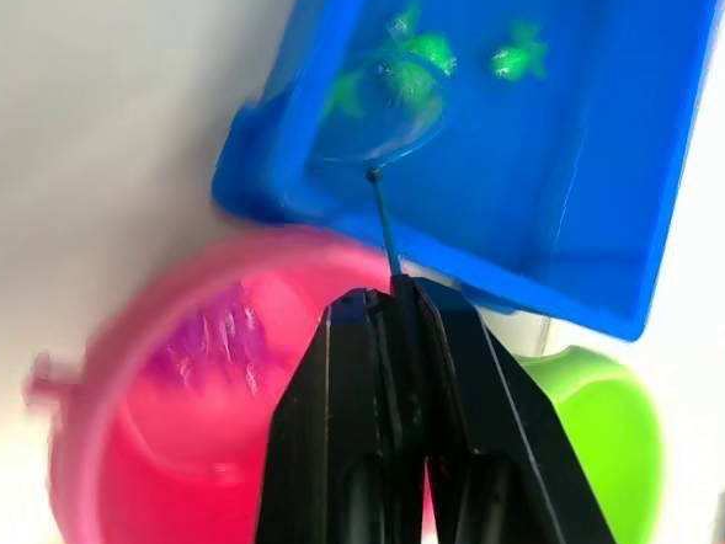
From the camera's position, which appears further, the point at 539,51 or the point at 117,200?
the point at 539,51

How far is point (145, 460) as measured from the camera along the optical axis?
6.73 inches

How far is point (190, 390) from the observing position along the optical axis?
0.596ft

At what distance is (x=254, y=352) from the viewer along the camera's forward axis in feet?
0.630

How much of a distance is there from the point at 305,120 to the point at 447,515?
0.339 feet

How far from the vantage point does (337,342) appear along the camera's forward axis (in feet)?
0.225

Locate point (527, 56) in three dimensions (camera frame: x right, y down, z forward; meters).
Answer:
(0.091, -0.119, 0.261)

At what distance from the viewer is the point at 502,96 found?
25.5 centimetres

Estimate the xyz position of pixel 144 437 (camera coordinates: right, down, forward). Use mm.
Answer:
(-79, 60, 174)

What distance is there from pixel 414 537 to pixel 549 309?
0.164 metres

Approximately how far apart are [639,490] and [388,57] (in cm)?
23.6

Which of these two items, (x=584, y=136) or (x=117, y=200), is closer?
(x=117, y=200)

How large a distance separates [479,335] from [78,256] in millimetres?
161

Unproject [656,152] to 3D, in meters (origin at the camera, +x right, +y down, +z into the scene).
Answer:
(0.147, -0.060, 0.238)

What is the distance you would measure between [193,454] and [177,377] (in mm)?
31

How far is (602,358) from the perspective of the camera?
20.8cm

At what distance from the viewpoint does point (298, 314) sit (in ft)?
0.648

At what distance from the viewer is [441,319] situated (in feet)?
0.231

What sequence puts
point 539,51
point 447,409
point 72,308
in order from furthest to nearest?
point 539,51
point 72,308
point 447,409

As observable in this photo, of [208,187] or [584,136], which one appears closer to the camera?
[208,187]

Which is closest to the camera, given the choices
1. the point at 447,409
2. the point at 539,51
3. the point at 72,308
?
the point at 447,409

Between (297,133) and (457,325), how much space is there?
82mm

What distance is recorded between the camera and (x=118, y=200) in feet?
0.590
